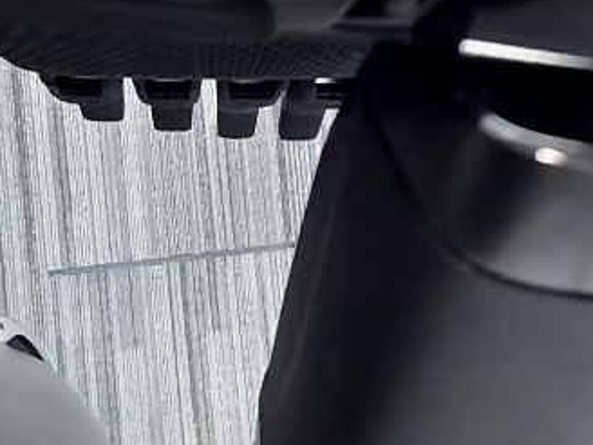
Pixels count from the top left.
Input: distance camera pixel (234,422)
Round it.
Output: Roughly 69 cm from the viewpoint.
Input: What distance is pixel (178,120) from the camera at? Round it.
Output: Looks like 13 cm.
Input: In this picture, how far from the camera is pixel (76,35)? Round it.
Output: It's 6 cm away.
Input: Pixel (306,268) closer than pixel (9,416)? Answer yes or no.
Output: yes
Input: Range to pixel (140,44)? Round it.
Output: Looks like 6 cm.
Input: At what distance from the camera does pixel (281,433) appear? Round it.
Output: 6 cm or so.
